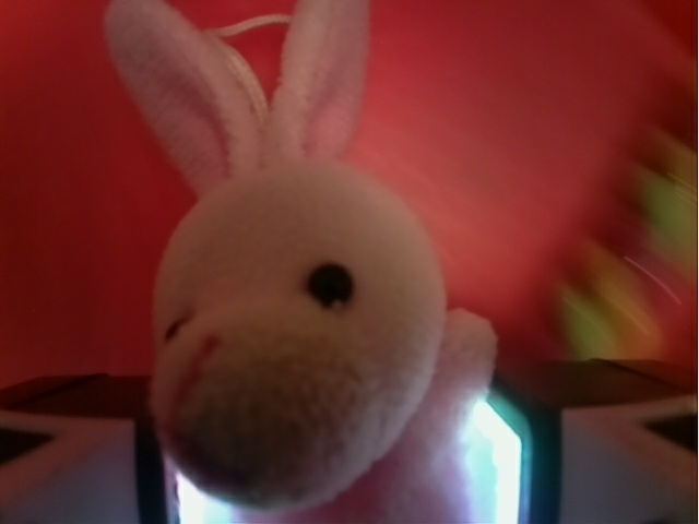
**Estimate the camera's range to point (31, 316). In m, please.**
The camera is 0.109 m from point (31, 316).

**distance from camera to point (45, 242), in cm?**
Somewhere near 10.7 cm.

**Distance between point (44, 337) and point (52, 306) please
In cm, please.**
Somewhere around 1.1 cm.

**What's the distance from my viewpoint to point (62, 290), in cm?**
Close to 10.9 cm.

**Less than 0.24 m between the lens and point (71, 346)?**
Yes

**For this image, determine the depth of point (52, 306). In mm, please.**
109 mm, roughly.

